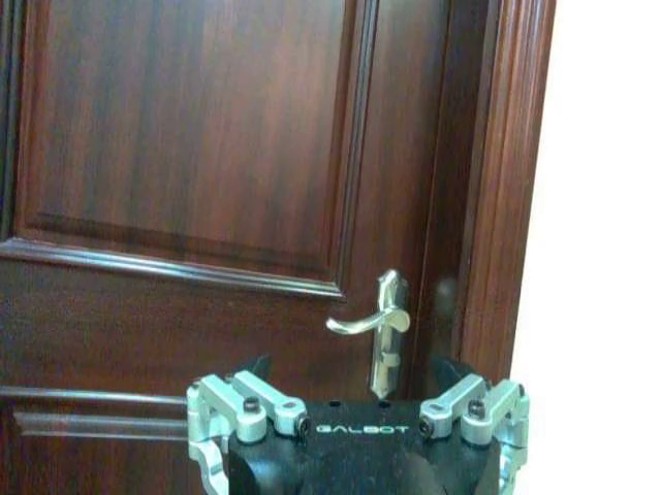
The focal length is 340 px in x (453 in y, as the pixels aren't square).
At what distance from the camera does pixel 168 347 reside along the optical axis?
1.463 feet

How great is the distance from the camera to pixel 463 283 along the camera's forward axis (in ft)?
1.381

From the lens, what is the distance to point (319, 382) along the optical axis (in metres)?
0.489

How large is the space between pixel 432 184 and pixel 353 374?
0.797ft

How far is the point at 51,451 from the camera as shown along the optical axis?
0.423 m

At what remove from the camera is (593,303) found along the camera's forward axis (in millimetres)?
465

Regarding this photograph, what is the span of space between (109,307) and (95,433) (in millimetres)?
125

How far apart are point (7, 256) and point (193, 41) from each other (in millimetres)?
299

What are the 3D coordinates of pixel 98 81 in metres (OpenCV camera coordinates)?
(-0.298, -0.157, 0.418)

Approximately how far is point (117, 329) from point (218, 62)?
29.4 cm

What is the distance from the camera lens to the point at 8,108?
399mm

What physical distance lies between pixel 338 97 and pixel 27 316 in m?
0.450

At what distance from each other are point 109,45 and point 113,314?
0.254 meters

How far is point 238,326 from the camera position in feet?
1.516

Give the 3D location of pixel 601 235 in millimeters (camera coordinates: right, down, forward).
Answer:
(367, -14, 463)

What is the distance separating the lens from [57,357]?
0.420 m

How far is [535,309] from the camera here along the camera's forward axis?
17.61 inches

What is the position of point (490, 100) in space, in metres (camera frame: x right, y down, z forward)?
(0.189, -0.137, 0.413)

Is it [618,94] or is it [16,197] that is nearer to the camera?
[16,197]
